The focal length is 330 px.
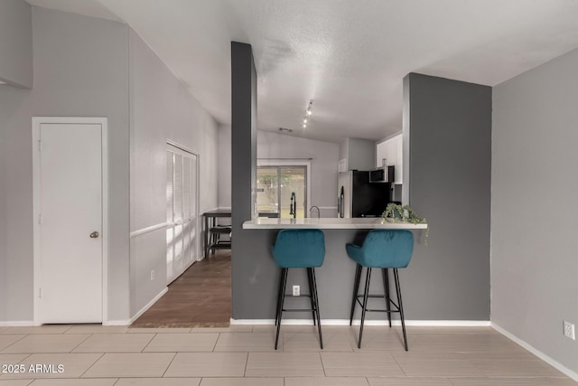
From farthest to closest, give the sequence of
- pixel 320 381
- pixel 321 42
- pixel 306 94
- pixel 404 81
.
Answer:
pixel 306 94 → pixel 404 81 → pixel 321 42 → pixel 320 381

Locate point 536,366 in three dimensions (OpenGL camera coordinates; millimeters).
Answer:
(1860, -1306, -2479)

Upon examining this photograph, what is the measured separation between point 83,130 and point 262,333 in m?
2.54

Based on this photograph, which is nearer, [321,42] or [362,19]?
[362,19]

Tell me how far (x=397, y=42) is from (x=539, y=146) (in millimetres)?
1402

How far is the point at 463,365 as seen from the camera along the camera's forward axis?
8.15 feet

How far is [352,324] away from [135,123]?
292 centimetres

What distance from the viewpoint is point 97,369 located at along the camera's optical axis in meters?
2.41

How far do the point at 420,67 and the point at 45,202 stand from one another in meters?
3.72

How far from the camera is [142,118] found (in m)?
3.46

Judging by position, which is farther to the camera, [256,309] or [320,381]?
[256,309]

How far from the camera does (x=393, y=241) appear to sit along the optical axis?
273 centimetres

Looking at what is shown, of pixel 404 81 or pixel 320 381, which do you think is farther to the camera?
pixel 404 81

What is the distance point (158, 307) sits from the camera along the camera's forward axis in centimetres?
363

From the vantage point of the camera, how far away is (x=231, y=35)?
300 cm

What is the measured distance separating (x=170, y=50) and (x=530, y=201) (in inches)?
149

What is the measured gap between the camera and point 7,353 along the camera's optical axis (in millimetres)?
2613

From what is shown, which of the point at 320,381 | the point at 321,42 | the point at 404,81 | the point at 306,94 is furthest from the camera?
the point at 306,94

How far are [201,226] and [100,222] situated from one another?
3012 mm

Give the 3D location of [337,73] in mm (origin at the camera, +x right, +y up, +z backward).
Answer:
(500, 1234, -3408)

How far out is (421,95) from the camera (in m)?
3.16

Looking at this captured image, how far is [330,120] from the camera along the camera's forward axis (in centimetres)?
558

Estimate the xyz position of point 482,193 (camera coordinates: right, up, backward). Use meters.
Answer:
(1.87, -0.01, -3.17)
